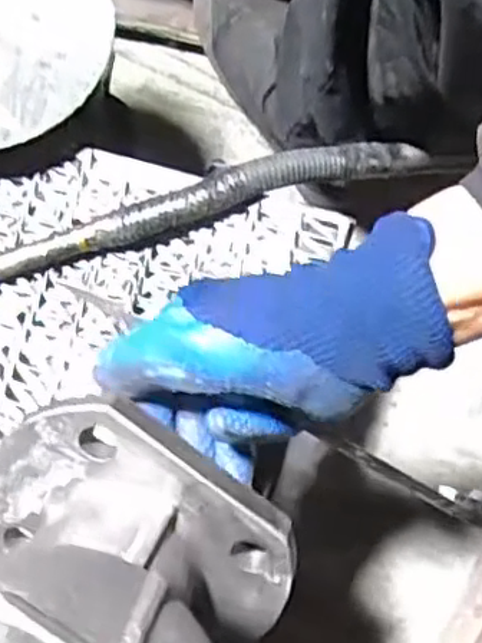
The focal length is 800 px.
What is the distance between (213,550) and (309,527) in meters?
0.293

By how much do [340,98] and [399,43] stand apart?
0.070m

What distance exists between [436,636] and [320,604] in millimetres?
93

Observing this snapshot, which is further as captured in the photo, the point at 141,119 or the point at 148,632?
the point at 141,119

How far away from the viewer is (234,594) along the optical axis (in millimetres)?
378

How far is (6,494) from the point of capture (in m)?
0.388

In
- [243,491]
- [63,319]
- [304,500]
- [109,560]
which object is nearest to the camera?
[109,560]

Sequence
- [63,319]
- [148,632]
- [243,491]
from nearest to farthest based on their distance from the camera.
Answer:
1. [148,632]
2. [243,491]
3. [63,319]

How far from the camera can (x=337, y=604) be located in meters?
0.639

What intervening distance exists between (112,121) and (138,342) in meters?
0.385

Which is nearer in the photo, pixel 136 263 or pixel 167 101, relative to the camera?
pixel 136 263

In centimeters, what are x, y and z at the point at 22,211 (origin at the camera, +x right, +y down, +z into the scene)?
(-14.1, -7.0, 51.5)

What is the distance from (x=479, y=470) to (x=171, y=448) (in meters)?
0.408

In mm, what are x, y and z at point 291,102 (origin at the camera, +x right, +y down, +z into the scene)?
(35, -153, 590)

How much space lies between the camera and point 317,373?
1.026ft

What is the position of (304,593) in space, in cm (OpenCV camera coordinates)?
(5.2, 22.2, 64.1)

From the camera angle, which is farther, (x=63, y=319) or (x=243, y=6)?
(x=243, y=6)

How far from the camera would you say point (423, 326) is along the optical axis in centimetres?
30.4

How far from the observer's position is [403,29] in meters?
0.441

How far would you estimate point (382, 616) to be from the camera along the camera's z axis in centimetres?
63.6

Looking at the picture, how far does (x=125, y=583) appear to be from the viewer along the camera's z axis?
286mm

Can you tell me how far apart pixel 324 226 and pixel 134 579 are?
11.35 inches

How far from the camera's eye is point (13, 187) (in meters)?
0.519
